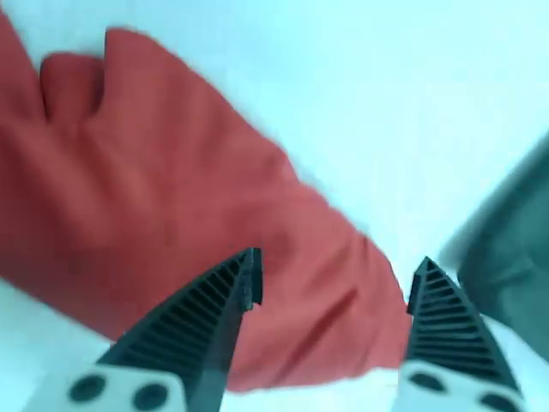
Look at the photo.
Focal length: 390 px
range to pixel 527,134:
0.203m
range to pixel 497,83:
0.197m
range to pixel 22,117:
0.189m
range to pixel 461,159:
0.205m
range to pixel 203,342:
0.091m
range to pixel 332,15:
0.188m
